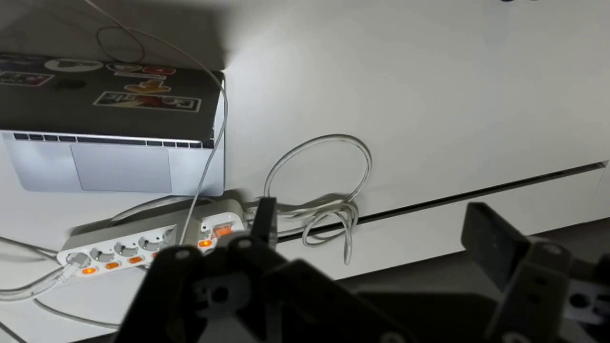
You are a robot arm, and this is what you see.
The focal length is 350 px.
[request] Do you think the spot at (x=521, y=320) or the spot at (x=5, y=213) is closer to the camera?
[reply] The spot at (x=521, y=320).
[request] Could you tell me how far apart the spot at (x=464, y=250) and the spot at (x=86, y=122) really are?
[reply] 31.0 inches.
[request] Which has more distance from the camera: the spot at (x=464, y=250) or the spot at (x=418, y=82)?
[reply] The spot at (x=464, y=250).
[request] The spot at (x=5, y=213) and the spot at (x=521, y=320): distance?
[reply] 29.3 inches.
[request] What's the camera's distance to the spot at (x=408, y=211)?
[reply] 27.9 inches.
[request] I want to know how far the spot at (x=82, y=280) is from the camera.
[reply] 27.1 inches.
